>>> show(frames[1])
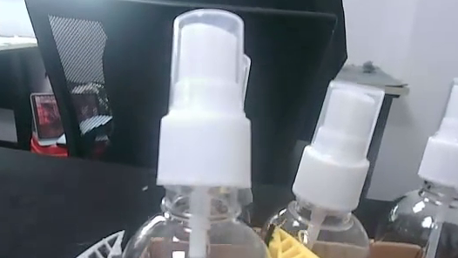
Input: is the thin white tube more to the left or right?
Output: right
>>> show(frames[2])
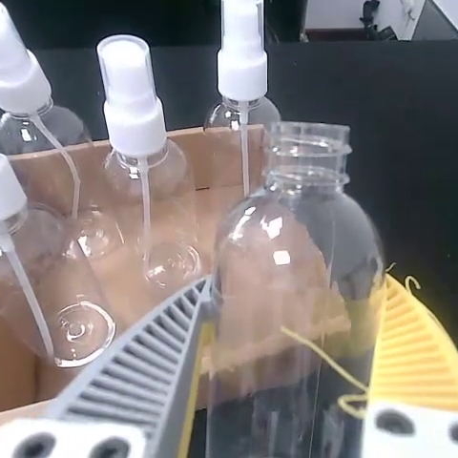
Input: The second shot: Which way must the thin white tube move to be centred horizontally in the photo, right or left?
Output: right
